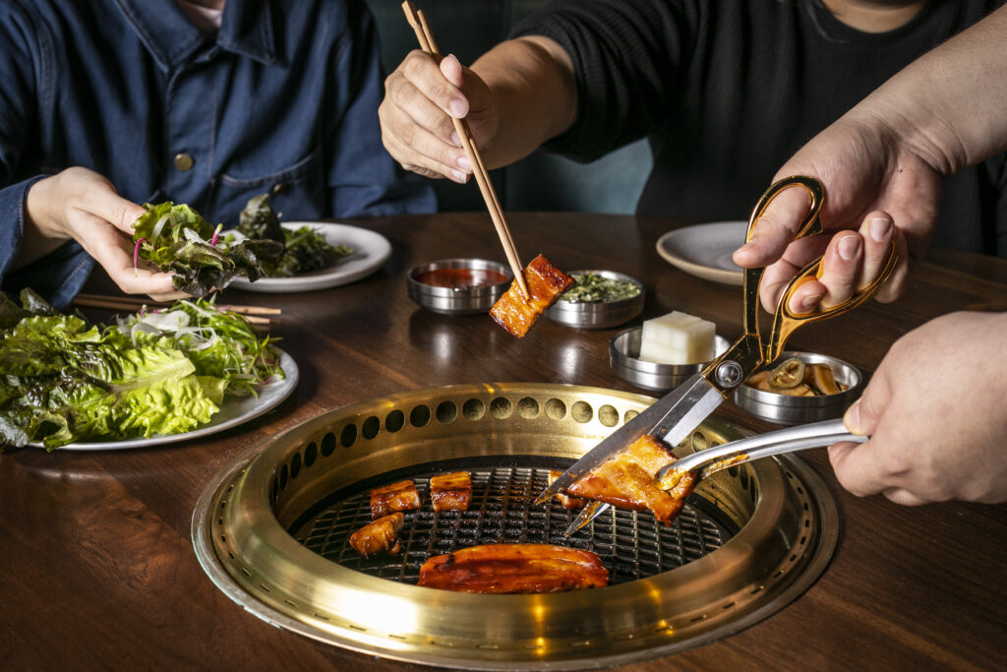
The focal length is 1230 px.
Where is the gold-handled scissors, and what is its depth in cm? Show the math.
Pixel: (738, 357)
Opposite edges: (571, 526), (894, 239)
Size in the image = sqrt((894 - 571)^2 + (526 - 239)^2) = 432 px
True size ≈ 25.0 cm
Distance from the camera = focal length * true size / size in the image = 1230 * 25.0 / 432 = 71.2 cm
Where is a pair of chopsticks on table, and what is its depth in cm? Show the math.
Pixel: (138, 302)
Opposite edges: (74, 300), (279, 314)
Size in the image = sqrt((279 - 74)^2 + (314 - 300)^2) = 205 px
True size ≈ 16.1 cm
Distance from the camera = focal length * true size / size in the image = 1230 * 16.1 / 205 = 96.6 cm
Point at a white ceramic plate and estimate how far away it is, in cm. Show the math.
Pixel: (217, 421)
Opposite edges: (34, 446), (296, 385)
Size in the image = sqrt((296 - 34)^2 + (446 - 385)^2) = 269 px
True size ≈ 17.3 cm
Distance from the camera = focal length * true size / size in the image = 1230 * 17.3 / 269 = 79.1 cm
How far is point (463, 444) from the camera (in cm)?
80.2
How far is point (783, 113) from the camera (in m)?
1.274
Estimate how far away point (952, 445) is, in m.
0.588
